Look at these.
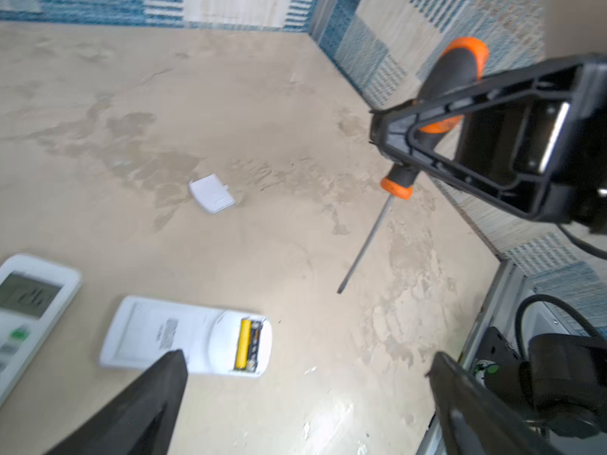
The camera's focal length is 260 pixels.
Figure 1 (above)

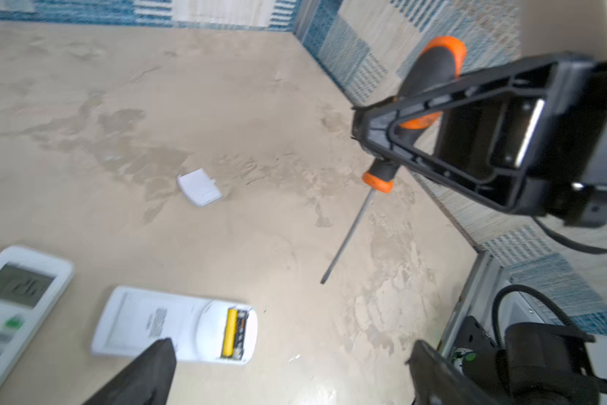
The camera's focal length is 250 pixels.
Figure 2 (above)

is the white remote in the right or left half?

Left

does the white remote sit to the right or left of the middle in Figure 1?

Left

